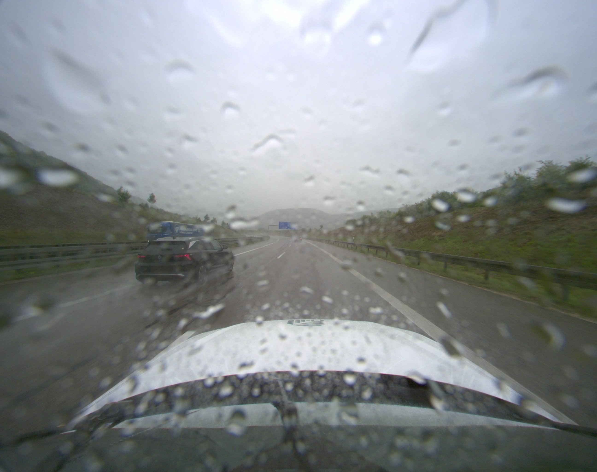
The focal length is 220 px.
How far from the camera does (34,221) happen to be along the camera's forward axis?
31961 millimetres

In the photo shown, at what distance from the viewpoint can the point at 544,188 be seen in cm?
1297

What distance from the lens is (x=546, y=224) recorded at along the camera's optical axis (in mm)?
10254

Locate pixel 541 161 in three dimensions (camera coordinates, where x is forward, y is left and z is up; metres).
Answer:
(13.97, -14.91, 4.50)

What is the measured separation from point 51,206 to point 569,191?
212ft

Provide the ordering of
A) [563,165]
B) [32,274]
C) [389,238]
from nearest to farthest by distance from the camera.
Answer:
[32,274]
[563,165]
[389,238]

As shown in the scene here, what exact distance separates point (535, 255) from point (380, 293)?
7.75 metres

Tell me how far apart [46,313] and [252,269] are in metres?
6.29

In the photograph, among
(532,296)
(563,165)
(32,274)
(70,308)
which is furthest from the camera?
(563,165)

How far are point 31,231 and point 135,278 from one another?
130 feet

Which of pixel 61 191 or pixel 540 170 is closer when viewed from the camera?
pixel 540 170

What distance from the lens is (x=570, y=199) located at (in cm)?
1092

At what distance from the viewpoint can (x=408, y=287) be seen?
20.5 ft

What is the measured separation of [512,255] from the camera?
379 inches

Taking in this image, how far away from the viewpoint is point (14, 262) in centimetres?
799

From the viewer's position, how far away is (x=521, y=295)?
535cm

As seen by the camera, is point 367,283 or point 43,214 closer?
point 367,283

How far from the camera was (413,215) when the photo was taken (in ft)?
93.6

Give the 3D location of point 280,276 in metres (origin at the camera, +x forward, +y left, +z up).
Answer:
(8.37, 0.83, -1.54)

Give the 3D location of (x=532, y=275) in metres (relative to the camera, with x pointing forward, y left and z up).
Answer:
(5.45, -5.61, -0.99)

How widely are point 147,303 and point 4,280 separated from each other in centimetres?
743

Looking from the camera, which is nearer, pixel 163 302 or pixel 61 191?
pixel 163 302

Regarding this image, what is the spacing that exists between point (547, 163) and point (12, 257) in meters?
28.2
